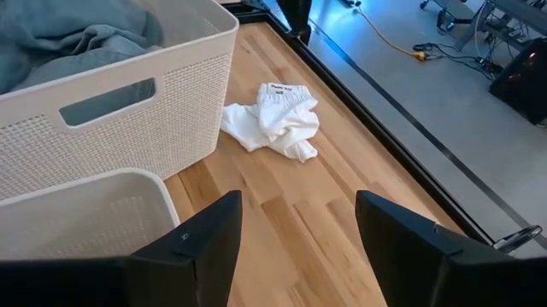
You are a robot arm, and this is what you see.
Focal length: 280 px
<question>In a list sorted by increasing x-coordinate, would an object exactly at the image centre come after or before the pale blue garment @ x=65, y=37?</question>
<answer>after</answer>
<question>After flipping this image so top swaps with bottom, is the pale blue garment @ x=65, y=37 on the right or left?</question>
<answer>left</answer>
